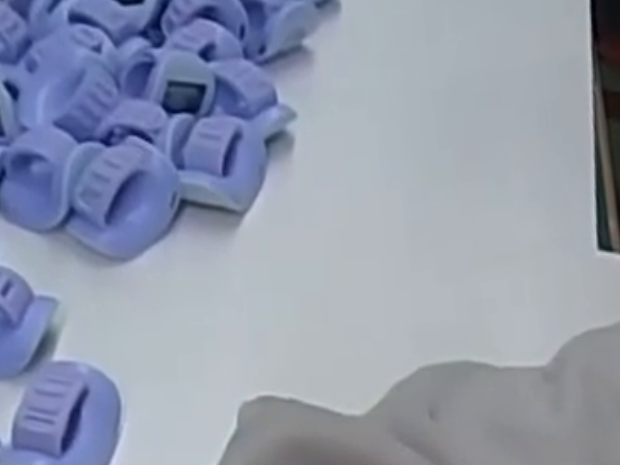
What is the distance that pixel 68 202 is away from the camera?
1.404ft

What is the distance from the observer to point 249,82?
0.471 metres

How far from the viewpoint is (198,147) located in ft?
1.456

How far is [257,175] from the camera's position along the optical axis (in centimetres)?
45.7

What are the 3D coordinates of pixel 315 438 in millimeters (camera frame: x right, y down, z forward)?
(1, 45, 259)

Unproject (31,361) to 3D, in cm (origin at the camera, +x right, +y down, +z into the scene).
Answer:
(-8.9, 4.1, 38.3)

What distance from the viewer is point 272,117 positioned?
1.562 ft

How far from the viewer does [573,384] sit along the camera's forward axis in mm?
297

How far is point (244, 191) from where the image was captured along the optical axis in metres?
0.445

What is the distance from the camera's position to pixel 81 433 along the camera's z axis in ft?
1.144

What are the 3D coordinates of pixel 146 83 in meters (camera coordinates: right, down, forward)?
(-0.064, -0.058, 0.473)

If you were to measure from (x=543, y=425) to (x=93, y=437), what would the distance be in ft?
0.460

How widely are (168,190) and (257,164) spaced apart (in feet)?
0.134

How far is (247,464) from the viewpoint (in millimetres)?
261

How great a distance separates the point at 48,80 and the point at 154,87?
0.136 ft
